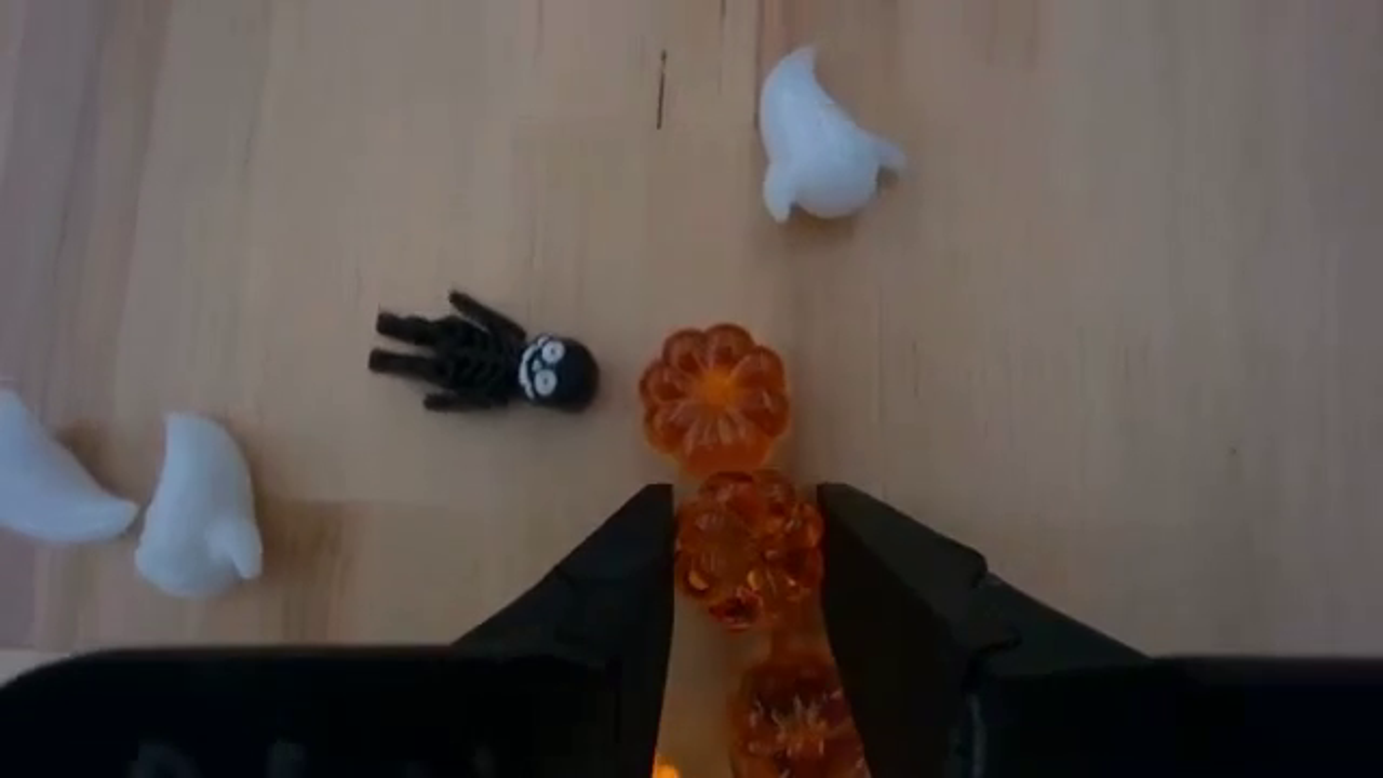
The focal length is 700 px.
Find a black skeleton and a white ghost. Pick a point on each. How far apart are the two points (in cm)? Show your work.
Black skeleton: pixel (487, 366), depth ≈ 10.7 cm
White ghost: pixel (828, 158), depth ≈ 10.9 cm
Offset across the image ≈ 6.2 cm
Depth offset = 10.9 - 10.7 = 0.2 cm
Straight-line distance = sqrt(offset across the image^2 + depth offset^2) = sqrt(6.2^2 + 0.2^2) = 6.2 cm
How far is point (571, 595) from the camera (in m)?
0.068
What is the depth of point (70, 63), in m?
0.126
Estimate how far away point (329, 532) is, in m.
0.114
